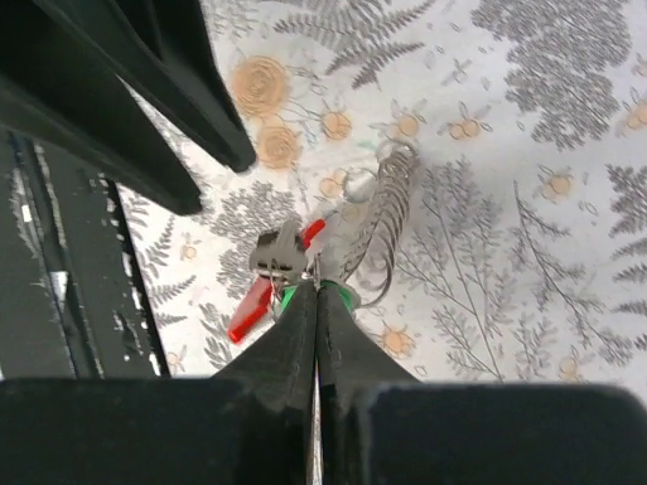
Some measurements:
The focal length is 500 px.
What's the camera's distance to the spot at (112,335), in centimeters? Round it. roughly 34 centimeters
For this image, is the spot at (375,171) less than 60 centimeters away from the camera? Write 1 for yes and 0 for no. 1
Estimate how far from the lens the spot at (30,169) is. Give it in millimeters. roughly 341 millimeters
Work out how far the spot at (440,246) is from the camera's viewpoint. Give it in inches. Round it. roughly 12 inches
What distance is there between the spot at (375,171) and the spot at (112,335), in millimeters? roughly 208 millimeters
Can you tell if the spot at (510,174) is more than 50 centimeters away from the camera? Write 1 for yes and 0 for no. 0
